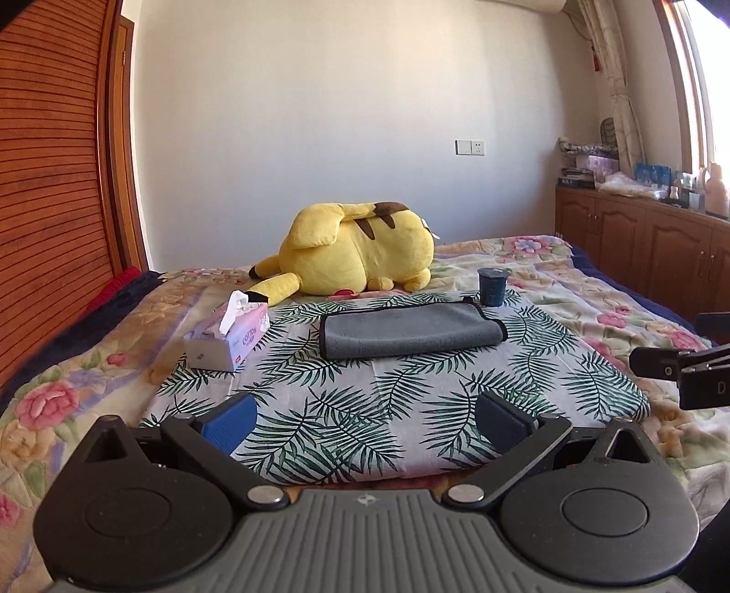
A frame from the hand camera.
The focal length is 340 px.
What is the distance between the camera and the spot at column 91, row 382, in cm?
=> approximately 40.0 centimetres
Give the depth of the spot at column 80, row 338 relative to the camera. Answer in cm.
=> approximately 50.8 centimetres
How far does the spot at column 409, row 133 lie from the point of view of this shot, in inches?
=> approximately 62.4 inches
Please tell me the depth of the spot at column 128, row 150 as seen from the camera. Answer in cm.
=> approximately 136.2 centimetres
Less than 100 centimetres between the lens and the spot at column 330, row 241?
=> yes
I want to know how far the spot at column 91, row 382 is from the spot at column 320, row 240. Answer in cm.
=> approximately 54.8 centimetres
